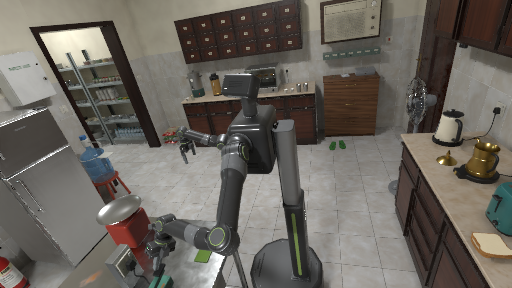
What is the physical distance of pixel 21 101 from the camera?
92.09 inches

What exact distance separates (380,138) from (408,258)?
2.01m

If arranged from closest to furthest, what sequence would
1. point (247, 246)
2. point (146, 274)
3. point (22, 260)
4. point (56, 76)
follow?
point (146, 274), point (247, 246), point (22, 260), point (56, 76)

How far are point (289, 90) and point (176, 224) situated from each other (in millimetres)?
2886

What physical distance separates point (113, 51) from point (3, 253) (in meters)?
2.87

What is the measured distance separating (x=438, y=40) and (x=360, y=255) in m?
2.31

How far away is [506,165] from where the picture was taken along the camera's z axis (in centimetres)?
144.7

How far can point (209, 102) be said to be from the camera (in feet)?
12.28

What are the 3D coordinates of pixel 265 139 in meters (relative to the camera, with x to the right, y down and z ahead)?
(0.043, -0.020, 1.083)

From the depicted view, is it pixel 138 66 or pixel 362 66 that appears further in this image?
pixel 138 66

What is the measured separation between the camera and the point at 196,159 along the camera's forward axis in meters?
3.86

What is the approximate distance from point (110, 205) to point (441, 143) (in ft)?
7.23

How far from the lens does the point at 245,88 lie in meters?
1.03

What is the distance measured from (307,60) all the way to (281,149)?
2821 mm

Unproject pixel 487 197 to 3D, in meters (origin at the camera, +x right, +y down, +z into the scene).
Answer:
(1.213, 0.280, 1.262)

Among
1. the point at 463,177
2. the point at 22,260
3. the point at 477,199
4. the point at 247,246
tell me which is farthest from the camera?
the point at 22,260

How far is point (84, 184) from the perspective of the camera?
2409mm

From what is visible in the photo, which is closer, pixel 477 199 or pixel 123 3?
pixel 477 199

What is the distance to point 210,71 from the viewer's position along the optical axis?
4.04 metres

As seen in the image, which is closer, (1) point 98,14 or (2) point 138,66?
(1) point 98,14

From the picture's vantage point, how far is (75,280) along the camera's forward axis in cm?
121.4

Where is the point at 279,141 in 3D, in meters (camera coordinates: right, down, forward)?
(0.112, -0.012, 1.152)

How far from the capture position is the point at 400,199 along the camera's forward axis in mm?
2104
